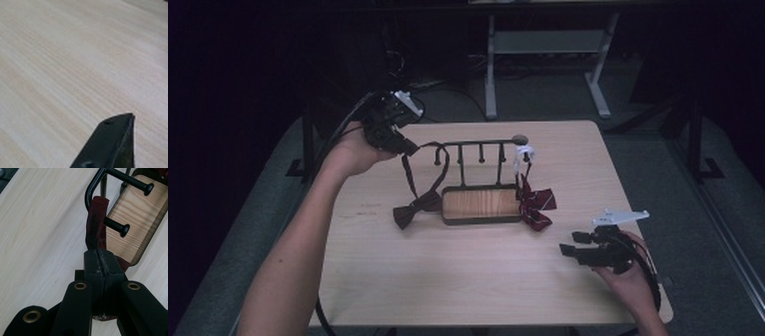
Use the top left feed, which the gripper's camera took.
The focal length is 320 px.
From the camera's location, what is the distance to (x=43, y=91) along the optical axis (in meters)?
0.204

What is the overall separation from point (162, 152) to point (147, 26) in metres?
0.085

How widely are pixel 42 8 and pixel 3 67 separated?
53 millimetres

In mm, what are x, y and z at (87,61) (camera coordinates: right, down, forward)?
(3, -13, 204)

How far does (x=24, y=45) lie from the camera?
23.5 cm

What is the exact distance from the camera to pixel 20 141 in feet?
0.618

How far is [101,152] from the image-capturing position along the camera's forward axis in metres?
0.080

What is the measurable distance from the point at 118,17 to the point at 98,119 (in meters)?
0.075

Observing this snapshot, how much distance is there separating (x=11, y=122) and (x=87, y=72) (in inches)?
2.02

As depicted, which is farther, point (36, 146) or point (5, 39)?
point (5, 39)

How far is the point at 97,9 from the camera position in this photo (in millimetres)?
227

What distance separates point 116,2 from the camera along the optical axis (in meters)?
0.224

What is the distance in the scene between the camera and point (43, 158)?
176 millimetres

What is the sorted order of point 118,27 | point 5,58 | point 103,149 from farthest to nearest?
point 5,58
point 118,27
point 103,149

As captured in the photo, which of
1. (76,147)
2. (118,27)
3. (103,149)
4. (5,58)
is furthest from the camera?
(5,58)

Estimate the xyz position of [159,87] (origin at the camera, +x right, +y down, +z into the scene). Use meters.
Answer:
(0.040, 0.001, 0.171)

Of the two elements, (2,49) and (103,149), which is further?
(2,49)

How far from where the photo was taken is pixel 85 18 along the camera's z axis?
22.7 centimetres

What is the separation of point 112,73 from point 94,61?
0.64 inches

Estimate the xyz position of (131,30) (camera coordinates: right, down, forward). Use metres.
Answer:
(0.030, -0.033, 0.204)

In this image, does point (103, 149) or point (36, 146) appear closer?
point (103, 149)

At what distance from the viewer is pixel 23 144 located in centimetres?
18.6

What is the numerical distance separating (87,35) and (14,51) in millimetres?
51
